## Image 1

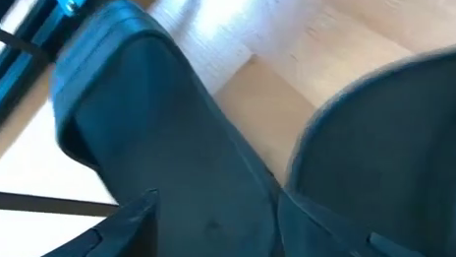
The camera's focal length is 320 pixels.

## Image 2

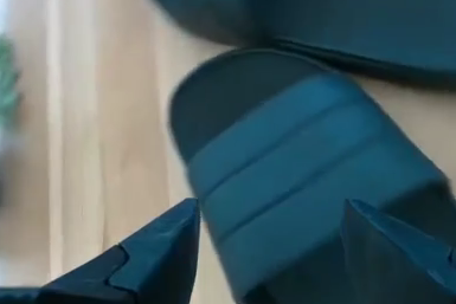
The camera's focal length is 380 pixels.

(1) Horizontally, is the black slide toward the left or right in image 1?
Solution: left
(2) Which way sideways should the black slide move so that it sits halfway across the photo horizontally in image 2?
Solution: left
